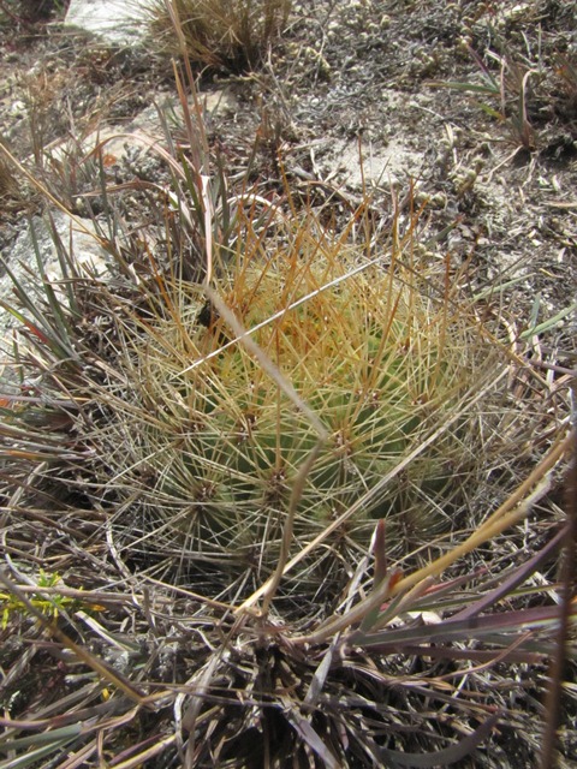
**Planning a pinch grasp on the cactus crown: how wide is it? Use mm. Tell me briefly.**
Approximately 190 millimeters.

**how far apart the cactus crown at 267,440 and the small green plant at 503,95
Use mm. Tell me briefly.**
Somewhere around 361 millimeters.

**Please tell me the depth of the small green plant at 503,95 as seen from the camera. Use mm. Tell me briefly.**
Maybe 709 millimeters.

